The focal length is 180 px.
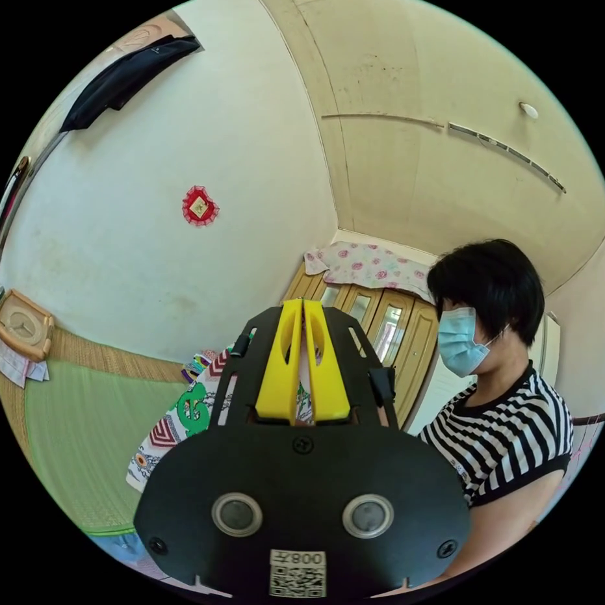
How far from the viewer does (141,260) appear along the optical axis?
3.703ft

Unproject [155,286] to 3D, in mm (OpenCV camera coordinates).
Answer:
(-1308, -152, 1312)

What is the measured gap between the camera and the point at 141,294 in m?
1.206

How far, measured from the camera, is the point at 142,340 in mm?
1288

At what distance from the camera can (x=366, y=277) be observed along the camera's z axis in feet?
9.381

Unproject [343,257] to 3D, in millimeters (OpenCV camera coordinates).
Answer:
(724, -792, 3126)

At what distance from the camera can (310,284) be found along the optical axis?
3.084m

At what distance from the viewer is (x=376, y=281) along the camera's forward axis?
277.9cm

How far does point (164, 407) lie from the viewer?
948 millimetres

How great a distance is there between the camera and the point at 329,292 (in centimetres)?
301.8

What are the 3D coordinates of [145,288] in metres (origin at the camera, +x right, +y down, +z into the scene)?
(-1.354, -0.131, 1.222)

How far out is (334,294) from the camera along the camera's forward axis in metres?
2.997
